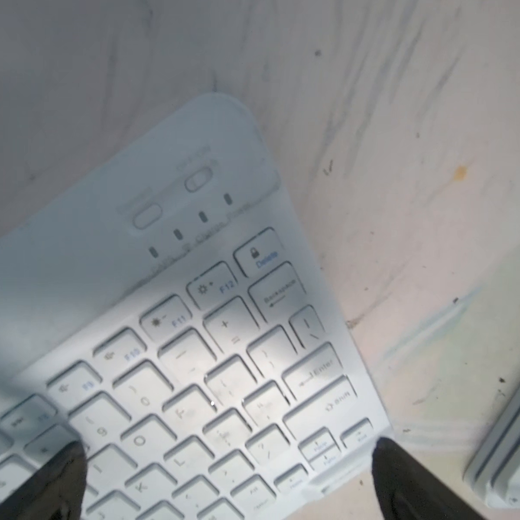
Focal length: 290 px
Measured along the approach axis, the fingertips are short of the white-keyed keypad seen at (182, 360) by 1.1 cm.
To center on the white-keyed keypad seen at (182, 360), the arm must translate left.
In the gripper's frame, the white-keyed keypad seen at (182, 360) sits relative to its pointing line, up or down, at 2.3 cm up.
